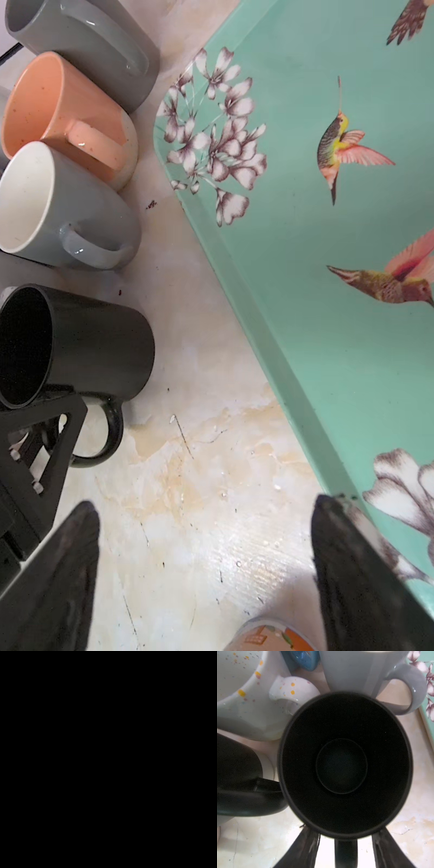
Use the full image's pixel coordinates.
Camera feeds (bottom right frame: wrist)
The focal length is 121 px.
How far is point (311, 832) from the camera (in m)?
0.078
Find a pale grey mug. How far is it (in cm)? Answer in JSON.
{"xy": [355, 671], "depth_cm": 9.0}
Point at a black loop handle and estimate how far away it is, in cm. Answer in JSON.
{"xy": [346, 854], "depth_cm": 7.9}
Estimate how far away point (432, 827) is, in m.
0.161
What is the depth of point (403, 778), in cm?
7.5
